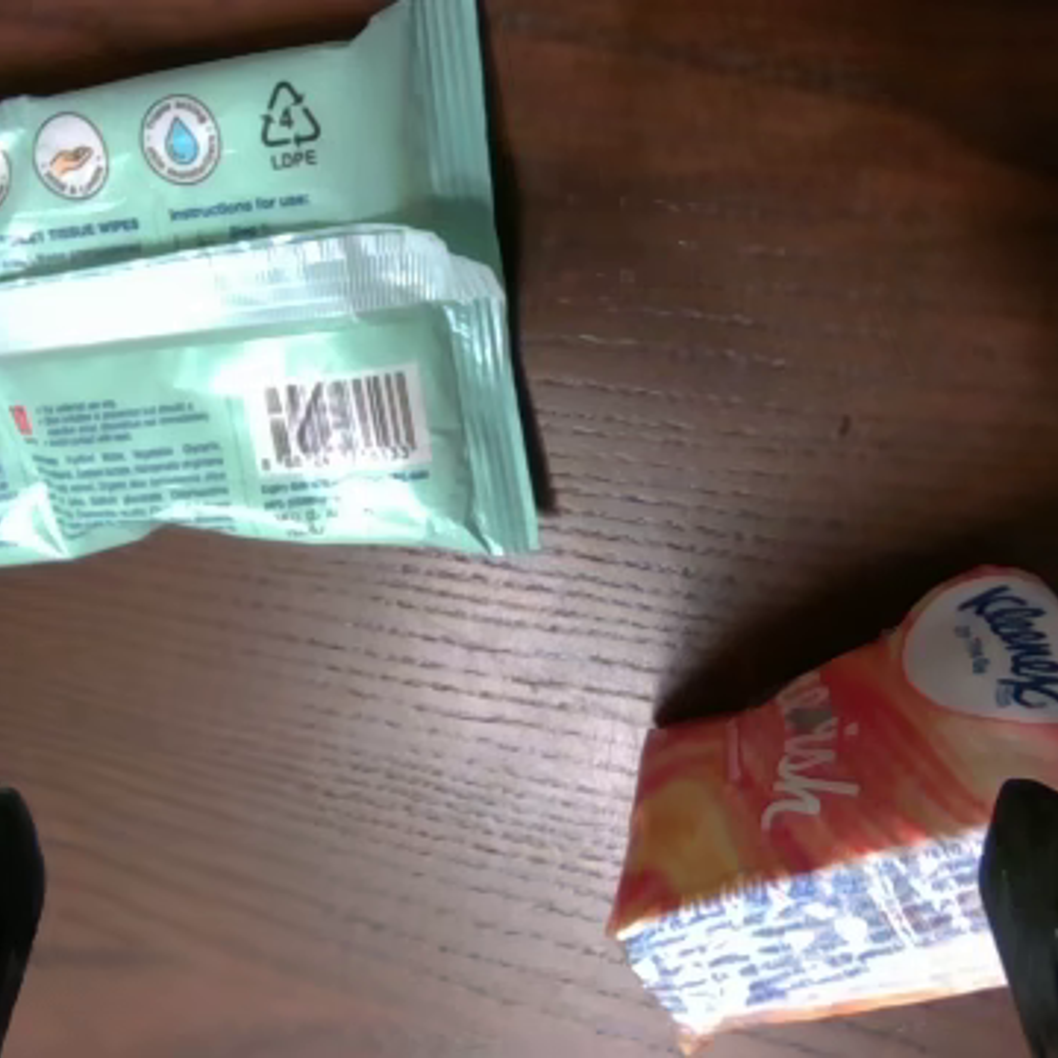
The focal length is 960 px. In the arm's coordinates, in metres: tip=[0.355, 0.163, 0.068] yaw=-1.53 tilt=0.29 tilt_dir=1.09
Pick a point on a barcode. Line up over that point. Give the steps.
Barcode: at (342, 421)
Going straight down, the gripper lands at: (607, 600)
Gap right in the image: about -0.042 m
Gap up in the image: about 0.033 m
Image right, in the arm's axes = (cos(yaw), sin(yaw)) = (cos(-1.53), sin(-1.53)) = (0.041, -0.999)
Image up, in the arm's axes = (-sin(yaw), cos(yaw)) = (0.999, 0.041)
Move = gap right * image right + gap up * image up = -0.042 * (0.041, -0.999) + 0.033 * (0.999, 0.041) = (0.031, 0.043) m
New position = tip + move = (0.355, 0.163) + (0.031, 0.043) = (0.386, 0.206) m
Length of the move = sqrt(0.031^2 + 0.043^2) = 0.053 m
Already lined up (within 0.02 m)? 0.053 >= 0.02, so no
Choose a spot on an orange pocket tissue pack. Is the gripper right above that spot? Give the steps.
Orange pocket tissue pack: at (800, 915)
Going straight down, the gripper lands at: (607, 600)
Gap right in the image: about 0.032 m
Gap up in the image: about -0.019 m
Image right, in the arm's axes = (cos(yaw), sin(yaw)) = (cos(-1.53), sin(-1.53)) = (0.041, -0.999)
Image up, in the arm's axes = (-sin(yaw), cos(yaw)) = (0.999, 0.041)
Move = gap right * image right + gap up * image up = 0.032 * (0.041, -0.999) + (-0.019) * (0.999, 0.041) = (-0.018, -0.033) m
New position = tip + move = (0.355, 0.163) + (-0.018, -0.033) = (0.337, 0.130) m
Length of the move = sqrt((-0.018)^2 + (-0.033)^2) = 0.038 m
Lined up (within 0.02 m)? 0.038 >= 0.02, so no
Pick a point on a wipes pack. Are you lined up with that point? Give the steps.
Wipes pack: at (251, 386)
Going straight down, the gripper lands at: (607, 600)
Gap right in the image: about -0.056 m
Gap up in the image: about 0.038 m
Image right, in the arm's axes = (cos(yaw), sin(yaw)) = (cos(-1.53), sin(-1.53)) = (0.041, -0.999)
Image up, in the arm's axes = (-sin(yaw), cos(yaw)) = (0.999, 0.041)
Move = gap right * image right + gap up * image up = -0.056 * (0.041, -0.999) + 0.038 * (0.999, 0.041) = (0.036, 0.058) m
New position = tip + move = (0.355, 0.163) + (0.036, 0.058) = (0.391, 0.221) m
Length of the move = sqrt(0.036^2 + 0.058^2) = 0.068 m
Lined up (within 0.02 m)? 0.068 >= 0.02, so no
